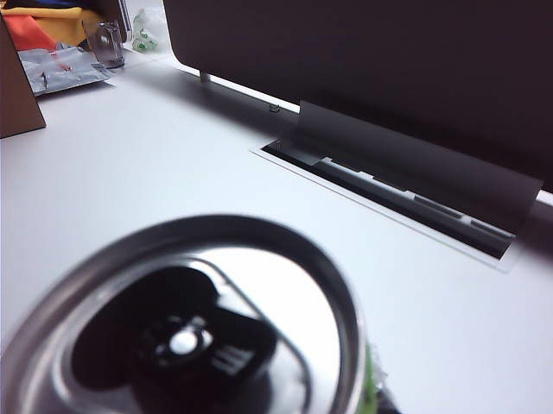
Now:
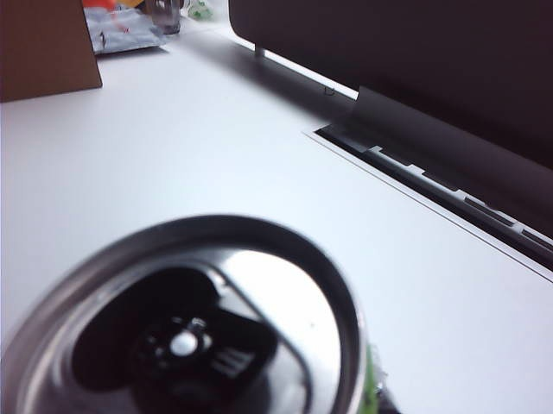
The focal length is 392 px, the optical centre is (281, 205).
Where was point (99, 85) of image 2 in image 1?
[43, 126]
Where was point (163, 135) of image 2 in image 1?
[110, 169]
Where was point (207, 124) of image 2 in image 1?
[155, 153]
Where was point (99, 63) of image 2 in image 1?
[40, 104]
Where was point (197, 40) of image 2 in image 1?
[142, 71]
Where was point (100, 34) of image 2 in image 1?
[41, 74]
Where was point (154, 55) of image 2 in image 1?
[98, 90]
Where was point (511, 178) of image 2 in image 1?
[451, 174]
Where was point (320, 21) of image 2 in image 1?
[257, 42]
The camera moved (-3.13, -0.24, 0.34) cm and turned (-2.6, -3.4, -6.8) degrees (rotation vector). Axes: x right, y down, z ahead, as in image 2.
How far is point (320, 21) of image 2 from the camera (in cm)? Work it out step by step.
Same point in image 1: (257, 42)
Lens distortion: small
Corrected for the turn = (257, 42) rotated by (2.6, 3.4, 6.8) degrees = (301, 20)
Shift in x = 301 - 320 = -19 px
Pixels from centre = 301 - 281 = 20 px
Depth = (focal length · move right - pixels from centre · move ahead) / shift = (392 · (-3.13) - 20 · 0.34) / (-19) = (-1226.96 - 6.8) / (-19) = -1233.76 / (-19) = 64.9 cm
